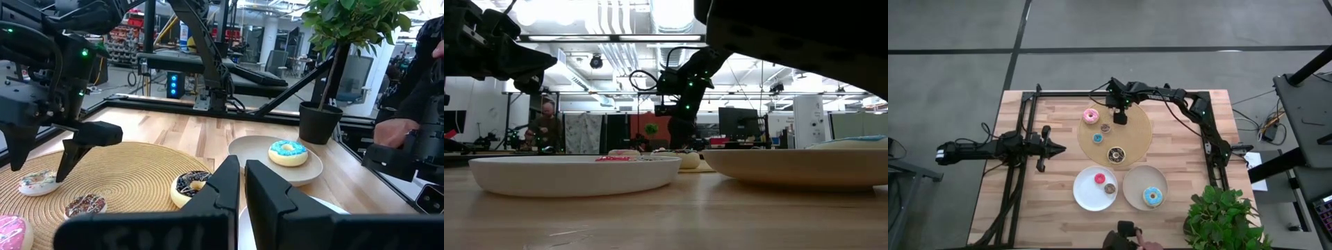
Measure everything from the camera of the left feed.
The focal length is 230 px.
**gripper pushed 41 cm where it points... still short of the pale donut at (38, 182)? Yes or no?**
no

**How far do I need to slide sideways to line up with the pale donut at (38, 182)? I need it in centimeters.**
About 29 cm left, I think.

